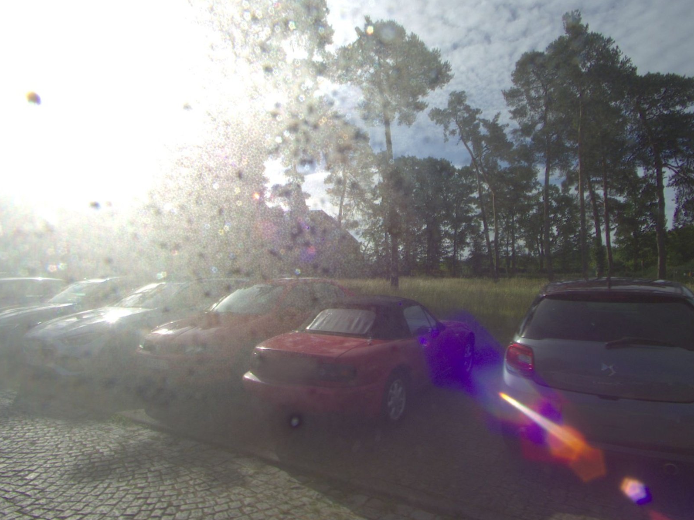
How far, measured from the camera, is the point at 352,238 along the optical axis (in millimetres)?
59355

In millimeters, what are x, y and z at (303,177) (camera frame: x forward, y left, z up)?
(16858, 1702, 3107)

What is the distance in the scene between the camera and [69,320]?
6846 millimetres

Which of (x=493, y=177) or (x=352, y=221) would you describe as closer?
(x=493, y=177)

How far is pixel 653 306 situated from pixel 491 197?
2171 inches

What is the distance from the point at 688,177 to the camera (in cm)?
3777

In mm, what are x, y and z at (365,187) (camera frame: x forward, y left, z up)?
(60795, -2629, 9860)

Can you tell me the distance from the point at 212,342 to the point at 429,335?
8.84 feet

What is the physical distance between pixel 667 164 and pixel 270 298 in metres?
43.7

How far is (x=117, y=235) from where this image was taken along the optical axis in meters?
34.3

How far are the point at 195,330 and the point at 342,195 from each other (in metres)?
52.2

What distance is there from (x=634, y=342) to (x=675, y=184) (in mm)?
48266

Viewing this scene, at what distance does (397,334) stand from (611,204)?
4981 cm

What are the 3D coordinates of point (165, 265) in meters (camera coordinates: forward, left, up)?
(67.25, 28.21, -0.84)

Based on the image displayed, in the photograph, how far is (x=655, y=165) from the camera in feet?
120

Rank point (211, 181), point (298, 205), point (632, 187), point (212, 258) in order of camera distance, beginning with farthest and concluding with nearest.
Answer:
point (632, 187) → point (212, 258) → point (298, 205) → point (211, 181)

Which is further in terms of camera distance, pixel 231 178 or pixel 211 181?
pixel 231 178

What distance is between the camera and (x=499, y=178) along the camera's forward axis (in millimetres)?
49526

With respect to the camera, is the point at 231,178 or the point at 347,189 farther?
the point at 347,189

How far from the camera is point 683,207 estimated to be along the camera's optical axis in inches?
1508

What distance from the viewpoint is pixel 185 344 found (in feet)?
17.6

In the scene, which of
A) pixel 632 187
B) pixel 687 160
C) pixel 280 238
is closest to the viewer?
pixel 280 238

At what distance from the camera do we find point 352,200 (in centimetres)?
6308
